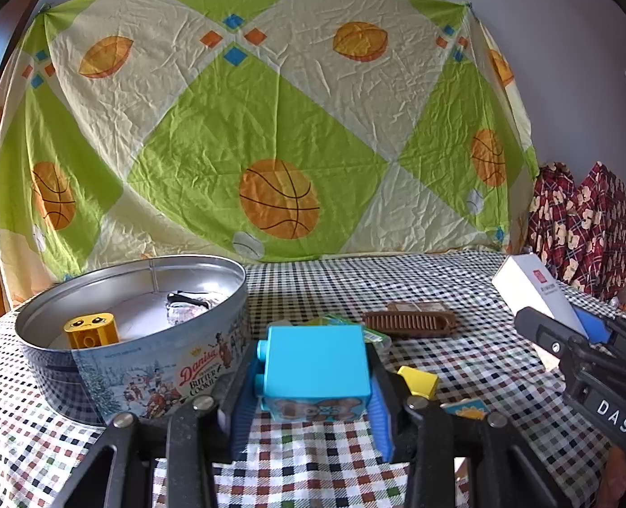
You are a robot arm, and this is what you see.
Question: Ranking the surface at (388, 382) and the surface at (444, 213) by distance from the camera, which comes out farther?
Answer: the surface at (444, 213)

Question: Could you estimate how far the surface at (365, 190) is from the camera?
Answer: 21.6in

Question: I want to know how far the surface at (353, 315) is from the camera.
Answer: 12.7in

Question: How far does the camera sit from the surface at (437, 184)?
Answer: 22.8in

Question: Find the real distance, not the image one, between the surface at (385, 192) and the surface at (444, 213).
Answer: 6.6in

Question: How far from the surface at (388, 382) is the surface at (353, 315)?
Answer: 9.5in

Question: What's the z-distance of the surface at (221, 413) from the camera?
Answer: 2.7in

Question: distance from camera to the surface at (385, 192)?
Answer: 22.0in

